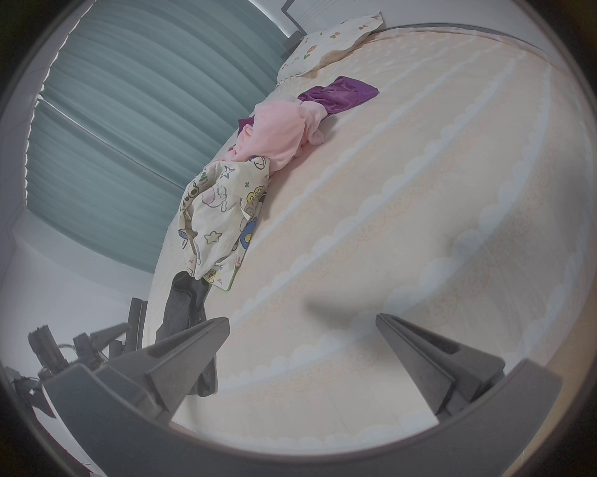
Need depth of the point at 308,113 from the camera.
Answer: It's roughly 19 cm from the lens.
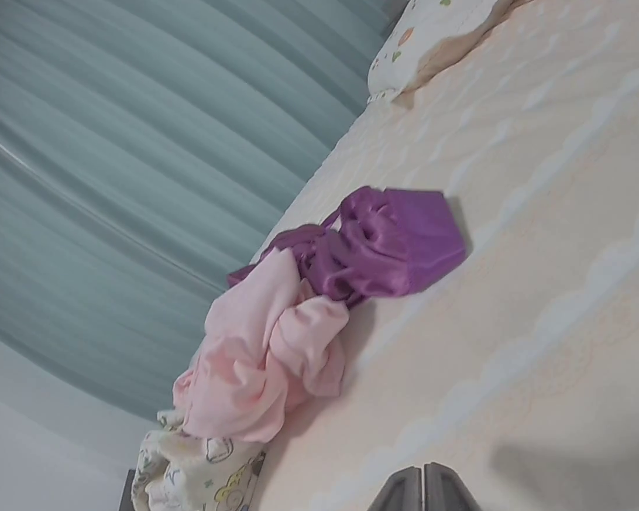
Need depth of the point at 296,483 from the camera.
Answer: It's roughly 18 cm from the lens.
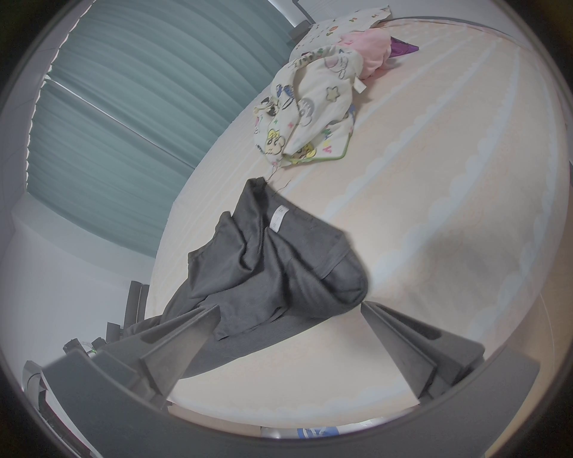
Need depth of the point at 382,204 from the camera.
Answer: It's roughly 12 cm from the lens.
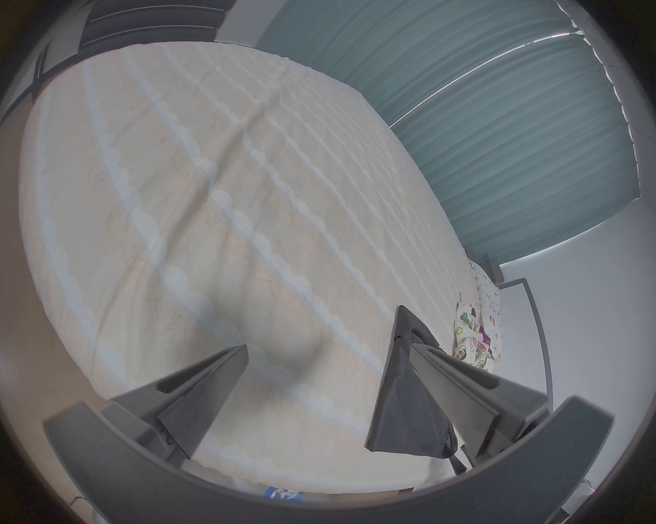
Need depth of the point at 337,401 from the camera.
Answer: It's roughly 15 cm from the lens.
